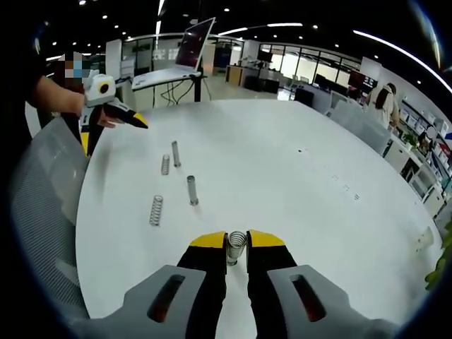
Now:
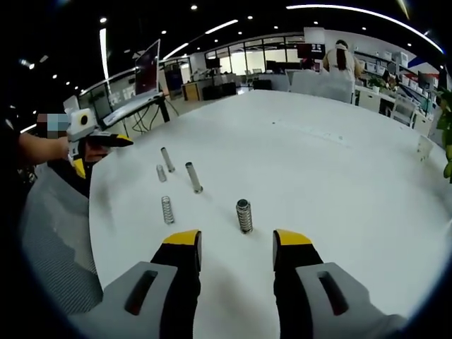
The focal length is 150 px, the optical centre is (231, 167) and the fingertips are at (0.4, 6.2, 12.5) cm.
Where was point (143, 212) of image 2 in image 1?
[133, 201]
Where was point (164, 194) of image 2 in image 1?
[159, 192]
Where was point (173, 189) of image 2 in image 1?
[170, 189]
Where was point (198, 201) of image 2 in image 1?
[189, 213]
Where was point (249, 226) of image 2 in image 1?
[235, 260]
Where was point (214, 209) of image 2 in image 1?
[200, 229]
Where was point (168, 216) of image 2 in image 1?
[155, 217]
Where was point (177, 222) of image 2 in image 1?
[161, 226]
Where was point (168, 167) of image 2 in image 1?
[174, 161]
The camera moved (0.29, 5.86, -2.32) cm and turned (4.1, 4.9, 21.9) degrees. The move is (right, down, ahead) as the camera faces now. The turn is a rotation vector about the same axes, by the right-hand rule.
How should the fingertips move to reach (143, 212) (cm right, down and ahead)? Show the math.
Same point in image 1: (133, 201)
Lens distortion: too large to triangulate
Depth ≈ 22.7 cm
Right of the camera ≈ -15.9 cm
Down from the camera ≈ 8.3 cm
Offset = (right, down, depth) - fingertips = (-15.9, 8.3, 22.7) - (0.4, 6.2, 12.5) = (-16.3, 2.1, 10.2) cm
Between the fingers? no
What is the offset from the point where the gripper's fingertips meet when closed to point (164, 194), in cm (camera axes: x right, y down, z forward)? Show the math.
Same point in image 1: (159, 192)
Lens distortion: small
With the camera's turn undone = (159, 192) rotated by (-4.1, -4.9, -21.9) degrees = (159, 234)
Disparity in y = 234 - 194 = 40 px
Pixels from centre = 234 - 167 = 67 px
Depth = (focal length × move down - pixels from centre × move ahead) / disparity = (150 × 5.86 - 67 × (-2.32)) / 40 = (879 - (-155.44)) / 40 = 1034.44 / 40 = 25.9 cm
Right of the camera ≈ -12.6 cm
Down from the camera ≈ 5.2 cm
Offset = (right, down, depth) - fingertips = (-12.6, 5.2, 25.9) - (0.4, 6.2, 12.5) = (-13.0, -1.0, 13.4) cm
Between the fingers? no
